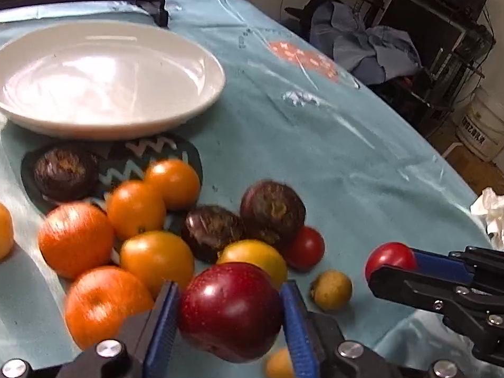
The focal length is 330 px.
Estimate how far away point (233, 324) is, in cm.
10.1
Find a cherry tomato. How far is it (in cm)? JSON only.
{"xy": [306, 249], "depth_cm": 21.0}
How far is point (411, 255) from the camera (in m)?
0.156
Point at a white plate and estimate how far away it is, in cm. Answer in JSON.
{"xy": [86, 81], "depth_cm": 30.4}
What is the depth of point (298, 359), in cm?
8.8
